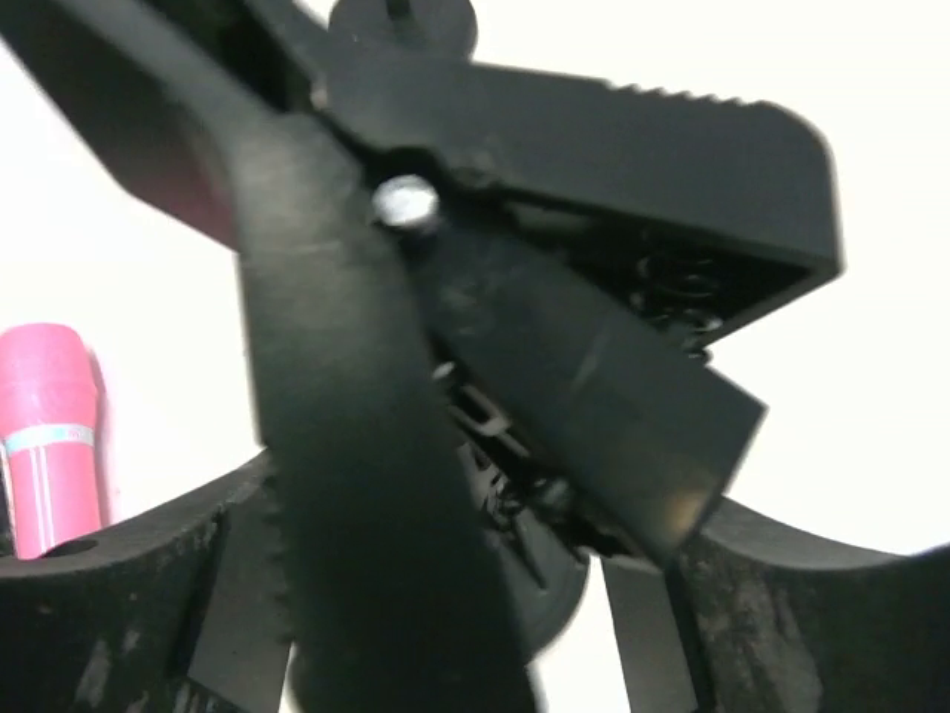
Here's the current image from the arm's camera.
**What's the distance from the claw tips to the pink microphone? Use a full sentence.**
Right now, the pink microphone is 25 cm from the gripper tips.

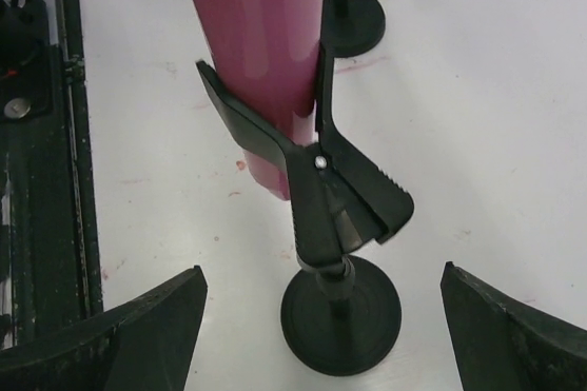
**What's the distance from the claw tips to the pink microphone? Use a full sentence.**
Right now, the pink microphone is 9 cm from the gripper tips.

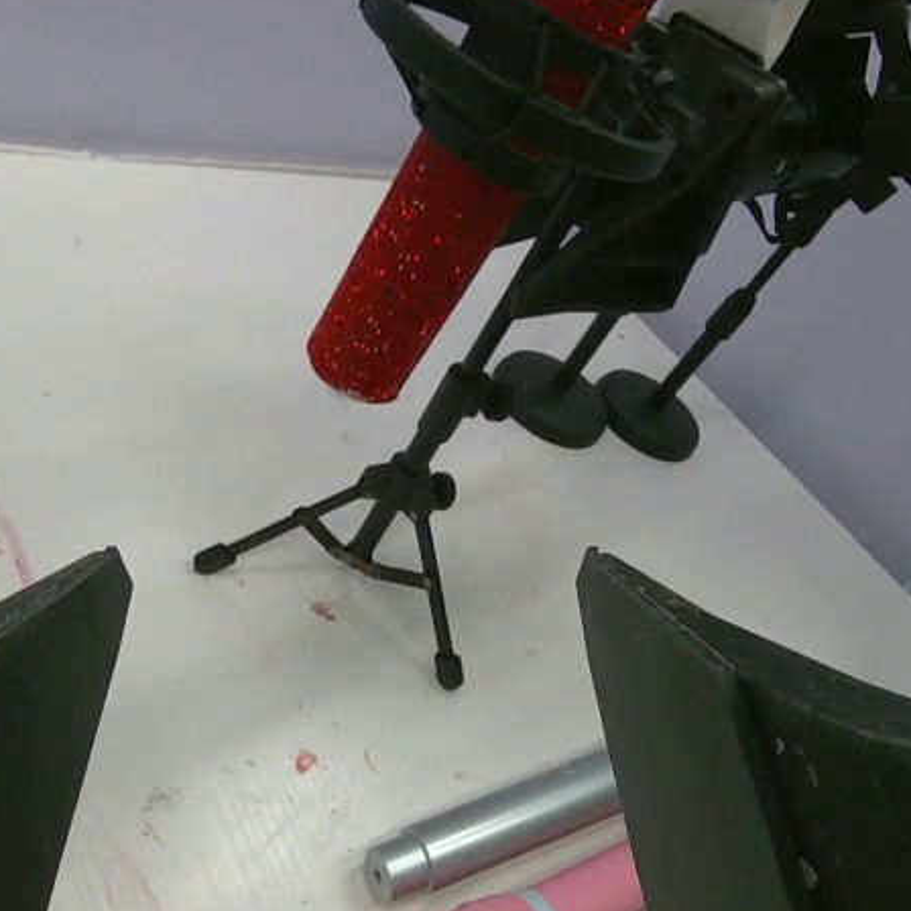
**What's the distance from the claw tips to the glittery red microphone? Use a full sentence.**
Right now, the glittery red microphone is 13 cm from the gripper tips.

